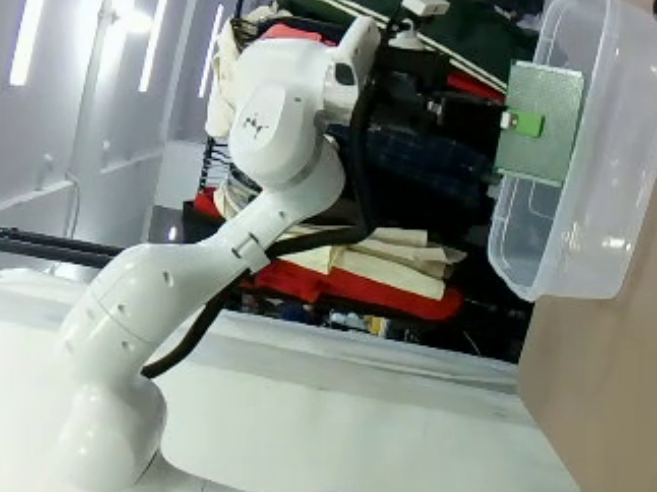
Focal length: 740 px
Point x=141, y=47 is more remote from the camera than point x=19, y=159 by 1.6 metres.
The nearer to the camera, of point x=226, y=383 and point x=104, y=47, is point x=226, y=383.
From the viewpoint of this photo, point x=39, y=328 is 1.9 metres away.
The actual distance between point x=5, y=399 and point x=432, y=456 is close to 1.2 metres.
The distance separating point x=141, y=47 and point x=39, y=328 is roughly 3.6 metres.
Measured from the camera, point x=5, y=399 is 1.9 metres away.
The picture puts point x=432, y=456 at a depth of 2.0 metres.
